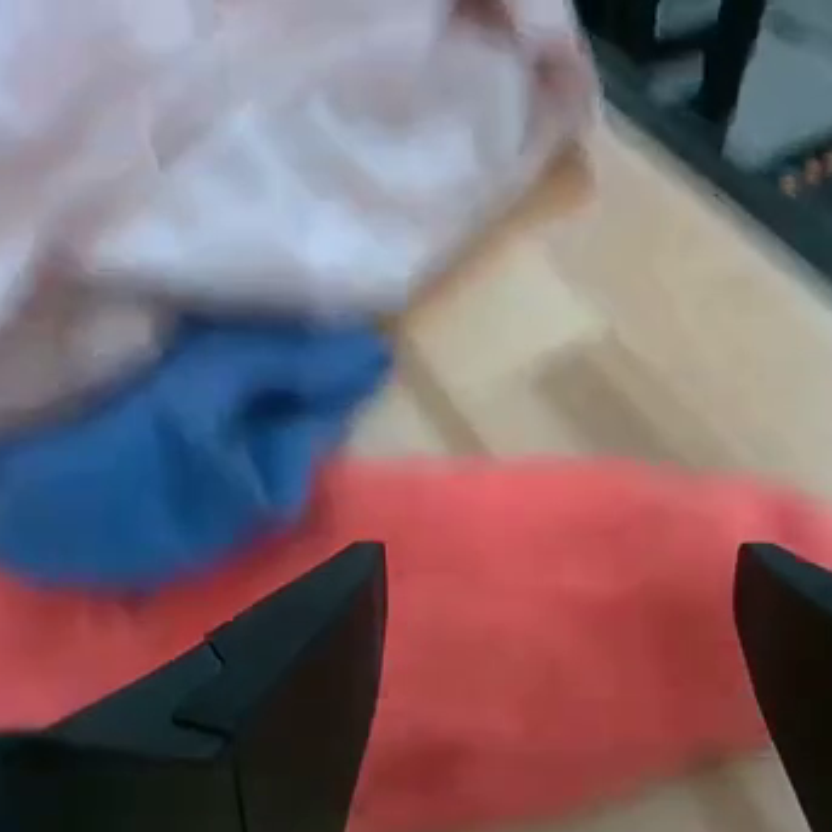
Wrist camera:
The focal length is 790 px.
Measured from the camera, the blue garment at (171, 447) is 13.7 centimeters away.
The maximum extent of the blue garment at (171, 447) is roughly 8.5 centimeters.
